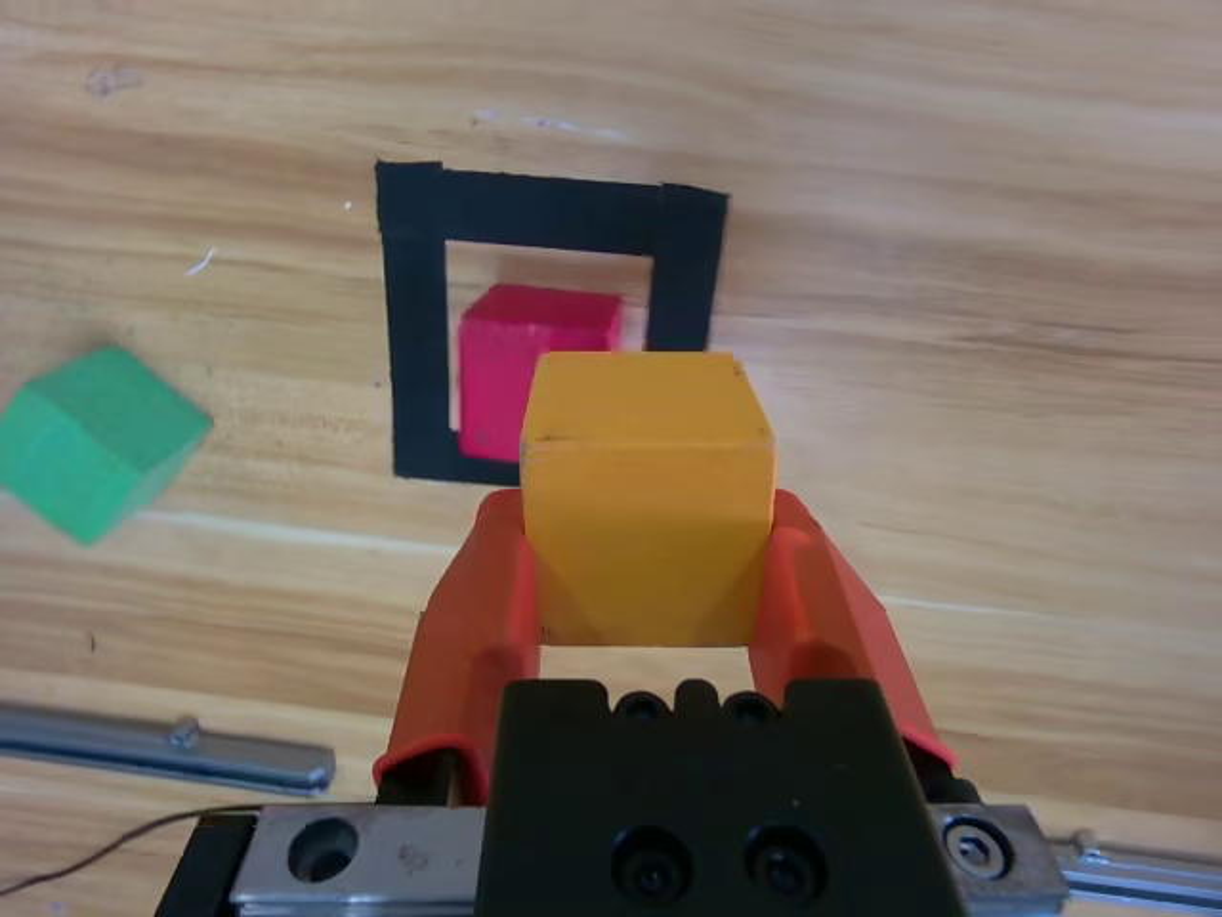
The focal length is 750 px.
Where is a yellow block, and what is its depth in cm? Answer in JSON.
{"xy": [646, 447], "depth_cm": 11.8}
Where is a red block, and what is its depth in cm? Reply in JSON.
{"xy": [516, 323], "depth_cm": 19.4}
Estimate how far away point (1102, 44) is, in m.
0.186
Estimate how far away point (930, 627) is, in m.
0.272
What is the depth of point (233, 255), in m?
0.232
